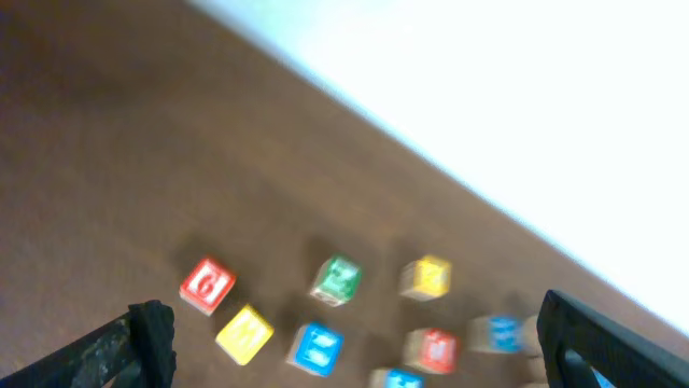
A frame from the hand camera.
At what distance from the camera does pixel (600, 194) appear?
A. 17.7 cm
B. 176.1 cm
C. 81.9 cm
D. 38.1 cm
D

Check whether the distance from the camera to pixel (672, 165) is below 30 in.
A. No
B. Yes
B

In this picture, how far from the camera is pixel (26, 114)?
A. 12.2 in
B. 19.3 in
A

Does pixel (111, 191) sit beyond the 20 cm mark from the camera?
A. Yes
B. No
A

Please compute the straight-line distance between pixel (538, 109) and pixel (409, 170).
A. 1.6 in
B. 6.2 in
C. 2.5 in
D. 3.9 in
B

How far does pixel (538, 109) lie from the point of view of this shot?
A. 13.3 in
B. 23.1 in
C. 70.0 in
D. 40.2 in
A

